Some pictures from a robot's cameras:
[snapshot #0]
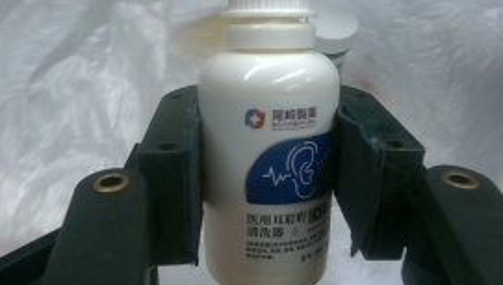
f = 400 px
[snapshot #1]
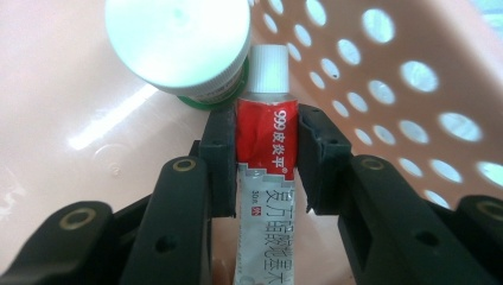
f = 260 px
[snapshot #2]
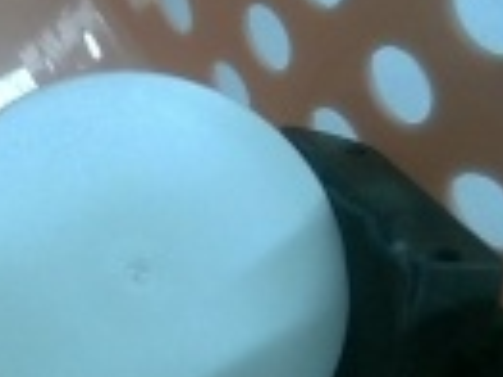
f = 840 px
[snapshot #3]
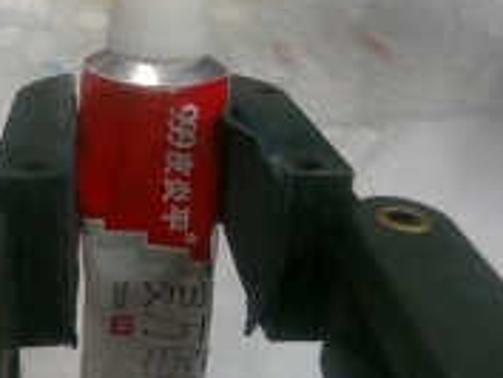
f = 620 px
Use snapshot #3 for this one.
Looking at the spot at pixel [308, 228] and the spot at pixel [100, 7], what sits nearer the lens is the spot at pixel [308, 228].
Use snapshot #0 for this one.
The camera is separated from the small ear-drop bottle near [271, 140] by 3.7 inches.
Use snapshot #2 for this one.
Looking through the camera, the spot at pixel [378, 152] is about 3.7 inches away.
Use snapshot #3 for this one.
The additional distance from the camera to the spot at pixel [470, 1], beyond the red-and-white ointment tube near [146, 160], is 9.7 inches.
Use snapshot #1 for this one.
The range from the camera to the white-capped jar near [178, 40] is 2.8 inches.
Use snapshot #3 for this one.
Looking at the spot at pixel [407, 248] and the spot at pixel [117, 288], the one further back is the spot at pixel [117, 288].
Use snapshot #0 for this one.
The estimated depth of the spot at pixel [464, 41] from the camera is 13.4 inches.
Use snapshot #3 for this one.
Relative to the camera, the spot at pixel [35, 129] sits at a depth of 3.5 inches.
